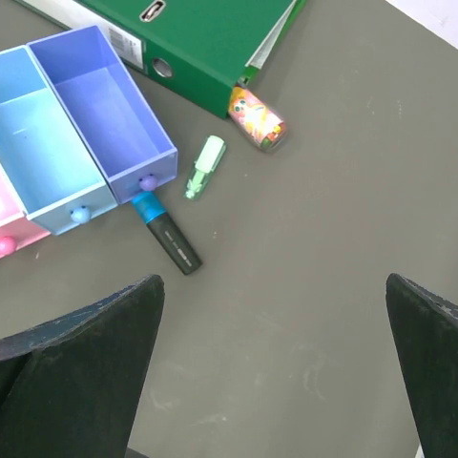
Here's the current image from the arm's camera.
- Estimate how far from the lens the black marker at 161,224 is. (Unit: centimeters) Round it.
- Approximately 42 centimeters
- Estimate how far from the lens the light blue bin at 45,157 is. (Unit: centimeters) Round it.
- Approximately 42 centimeters
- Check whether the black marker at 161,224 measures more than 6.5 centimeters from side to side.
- No
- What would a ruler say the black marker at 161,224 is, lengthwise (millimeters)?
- Approximately 105 millimeters
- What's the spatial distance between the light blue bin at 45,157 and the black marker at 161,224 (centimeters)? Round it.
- Approximately 15 centimeters
